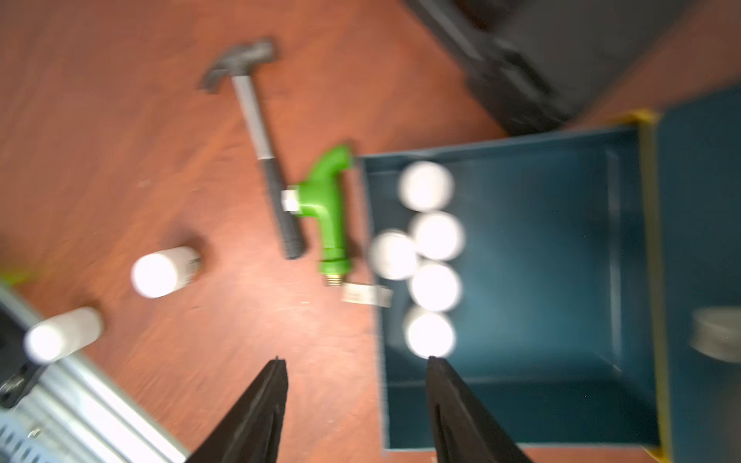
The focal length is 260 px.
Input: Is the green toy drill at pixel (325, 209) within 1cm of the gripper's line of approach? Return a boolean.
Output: false
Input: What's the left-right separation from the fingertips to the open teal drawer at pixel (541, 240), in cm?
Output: right: 14.8cm
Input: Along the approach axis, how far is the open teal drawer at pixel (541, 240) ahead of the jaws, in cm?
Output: 12.7cm
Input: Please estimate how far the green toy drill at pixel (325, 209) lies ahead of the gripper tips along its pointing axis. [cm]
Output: 12.6cm
